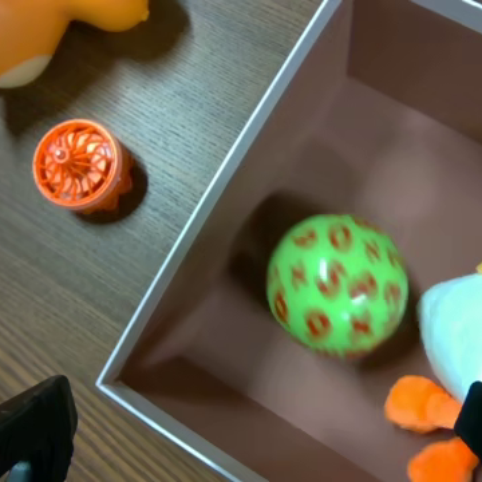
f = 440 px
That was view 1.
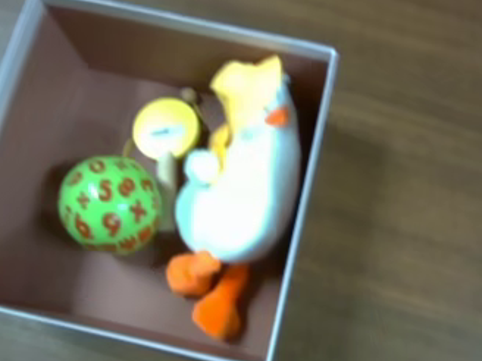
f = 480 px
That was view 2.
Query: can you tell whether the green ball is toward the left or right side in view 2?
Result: left
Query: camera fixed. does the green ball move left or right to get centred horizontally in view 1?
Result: left
